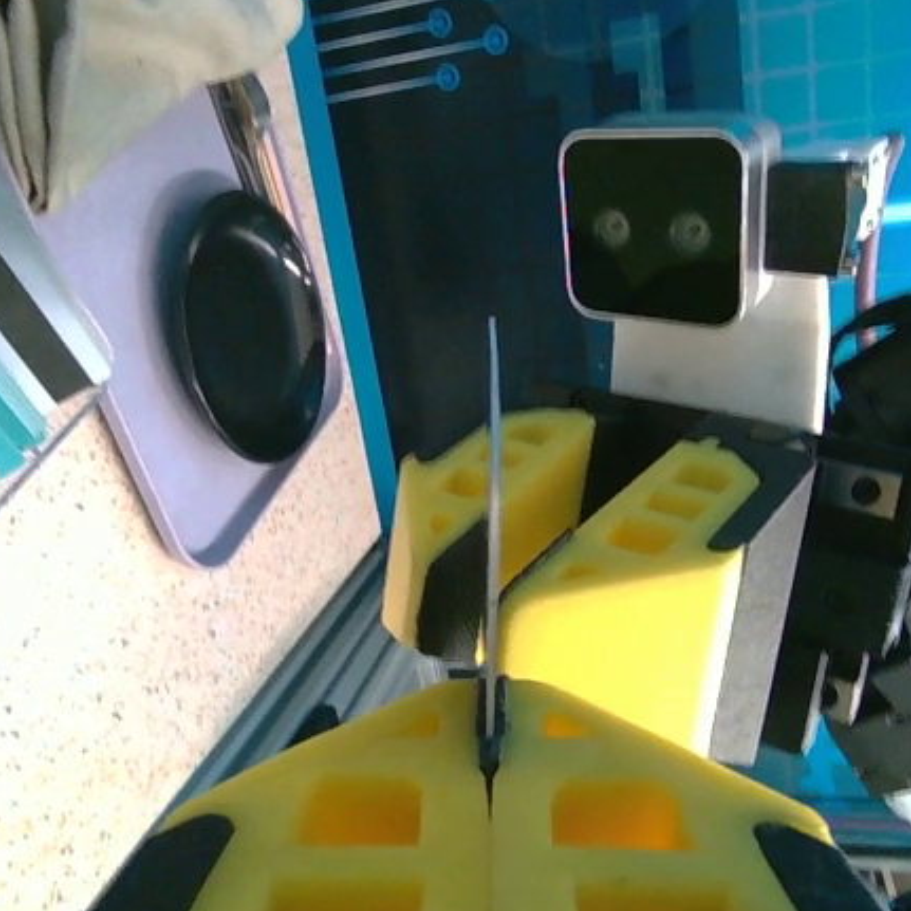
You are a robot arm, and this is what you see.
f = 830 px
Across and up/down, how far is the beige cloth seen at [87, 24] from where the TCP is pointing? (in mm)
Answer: Left: 153 mm and up: 68 mm.
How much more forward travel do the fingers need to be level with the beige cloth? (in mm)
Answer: 270 mm.
